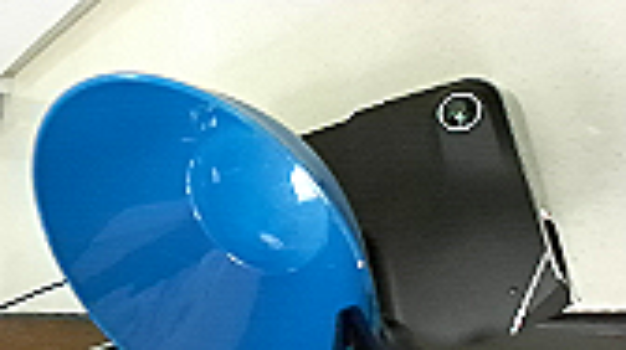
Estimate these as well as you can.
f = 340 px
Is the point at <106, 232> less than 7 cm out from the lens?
nope
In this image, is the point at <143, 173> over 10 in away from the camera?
nope
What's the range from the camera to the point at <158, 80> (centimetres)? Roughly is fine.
~15 cm
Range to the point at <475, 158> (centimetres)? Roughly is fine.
~44 cm
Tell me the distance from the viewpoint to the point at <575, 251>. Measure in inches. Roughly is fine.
~23 in
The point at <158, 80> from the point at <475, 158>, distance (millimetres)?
~401 mm
